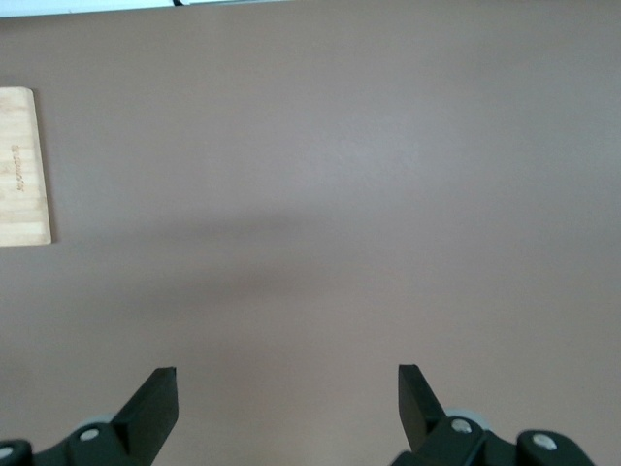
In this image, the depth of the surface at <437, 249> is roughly 61.4cm.
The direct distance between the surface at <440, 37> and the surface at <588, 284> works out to 47.5cm.
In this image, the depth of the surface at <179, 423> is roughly 64.4cm.
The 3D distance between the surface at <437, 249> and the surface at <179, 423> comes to 53.1cm.
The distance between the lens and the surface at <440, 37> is 57.2cm.
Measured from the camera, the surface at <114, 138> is 58.2cm away.
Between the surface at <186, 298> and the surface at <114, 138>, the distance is 27.7cm.
